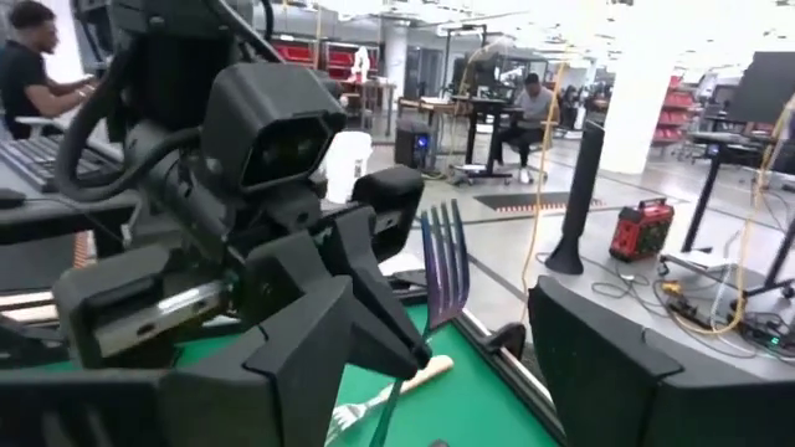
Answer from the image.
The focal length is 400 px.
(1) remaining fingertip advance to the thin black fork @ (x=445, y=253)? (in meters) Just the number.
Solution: 0.043
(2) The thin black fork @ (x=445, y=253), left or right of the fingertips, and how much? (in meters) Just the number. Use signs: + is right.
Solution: +0.005
